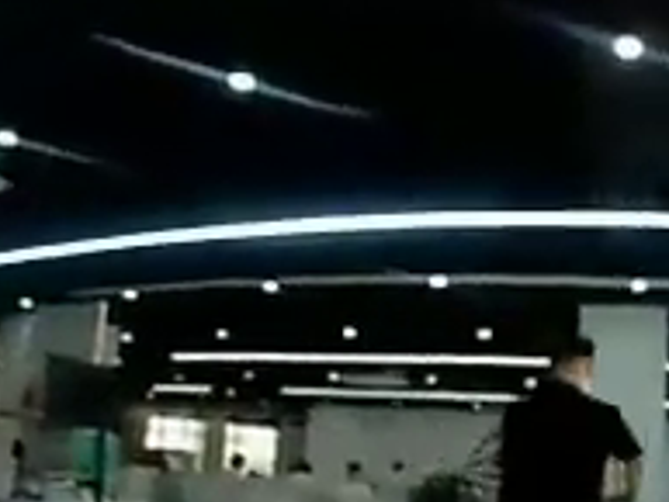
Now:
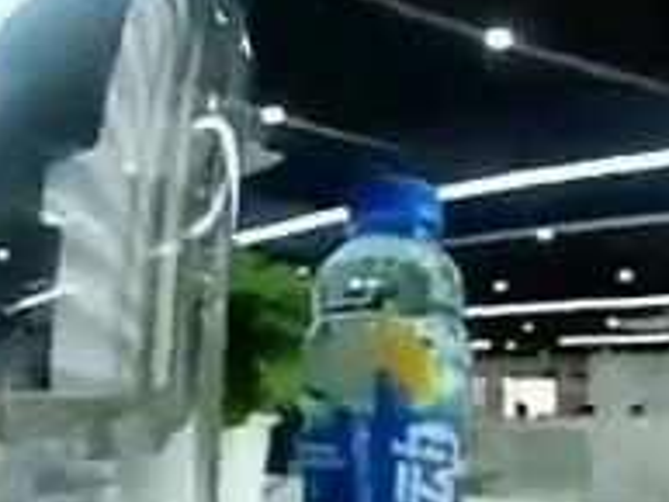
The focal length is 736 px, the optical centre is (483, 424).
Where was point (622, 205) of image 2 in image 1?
[353, 263]
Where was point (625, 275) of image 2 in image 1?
[350, 331]
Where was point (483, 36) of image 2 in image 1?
[225, 78]
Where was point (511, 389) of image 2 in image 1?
[230, 437]
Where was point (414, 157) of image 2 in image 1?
[143, 191]
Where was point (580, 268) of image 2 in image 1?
[304, 320]
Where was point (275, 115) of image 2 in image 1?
[8, 138]
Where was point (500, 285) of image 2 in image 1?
[222, 332]
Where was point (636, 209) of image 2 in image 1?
[367, 268]
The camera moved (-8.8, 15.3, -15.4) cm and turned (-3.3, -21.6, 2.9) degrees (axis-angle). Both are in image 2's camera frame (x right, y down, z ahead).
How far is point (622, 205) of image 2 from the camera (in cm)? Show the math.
In image 1: (353, 263)
Lens distortion: too large to triangulate
Depth by eye ≈ 478.4 cm
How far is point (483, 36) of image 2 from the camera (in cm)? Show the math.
In image 1: (225, 78)
Lens distortion: too large to triangulate
Depth by eye ≈ 317.2 cm
